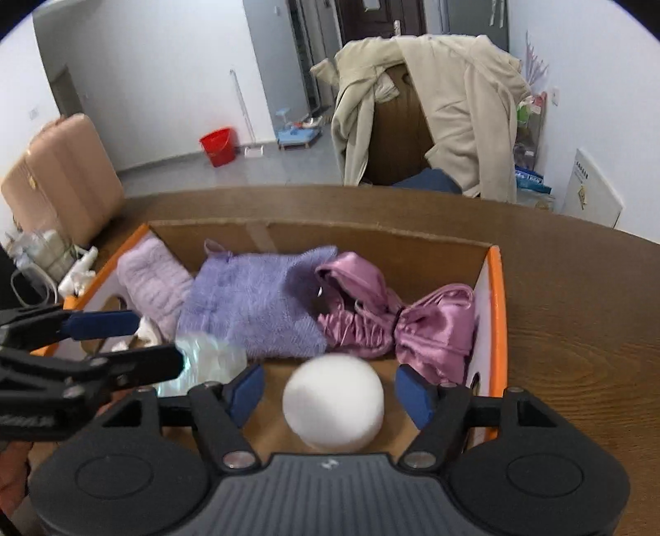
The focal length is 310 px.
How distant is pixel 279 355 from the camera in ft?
0.67

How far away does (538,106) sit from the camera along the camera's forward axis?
108.3 centimetres

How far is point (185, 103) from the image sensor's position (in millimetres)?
2248

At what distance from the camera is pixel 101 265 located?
0.38 m

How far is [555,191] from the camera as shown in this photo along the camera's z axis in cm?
106.5

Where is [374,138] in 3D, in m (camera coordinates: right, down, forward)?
(0.119, -0.443, 0.768)

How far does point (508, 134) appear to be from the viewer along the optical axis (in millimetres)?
603

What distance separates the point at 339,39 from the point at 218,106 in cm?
228.0

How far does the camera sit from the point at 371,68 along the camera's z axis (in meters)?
0.64

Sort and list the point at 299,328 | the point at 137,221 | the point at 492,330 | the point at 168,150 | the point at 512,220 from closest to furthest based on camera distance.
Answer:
the point at 492,330
the point at 299,328
the point at 512,220
the point at 137,221
the point at 168,150

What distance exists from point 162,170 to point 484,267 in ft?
11.78

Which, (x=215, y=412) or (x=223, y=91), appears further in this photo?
(x=223, y=91)

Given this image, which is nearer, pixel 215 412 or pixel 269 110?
pixel 215 412

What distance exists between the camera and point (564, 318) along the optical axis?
208 millimetres

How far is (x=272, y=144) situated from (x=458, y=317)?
278.2 cm

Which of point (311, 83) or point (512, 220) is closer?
point (512, 220)

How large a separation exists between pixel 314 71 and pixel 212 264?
791 mm

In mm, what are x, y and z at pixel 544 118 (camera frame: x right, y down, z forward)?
(1105, -934, 1098)

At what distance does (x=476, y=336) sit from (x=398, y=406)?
0.07 metres

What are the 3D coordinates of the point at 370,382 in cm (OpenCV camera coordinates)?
(2.2, 4.9, 17.2)

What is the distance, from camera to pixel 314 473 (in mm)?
53

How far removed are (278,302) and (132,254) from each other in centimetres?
16.2

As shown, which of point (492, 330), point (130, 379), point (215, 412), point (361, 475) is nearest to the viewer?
point (361, 475)
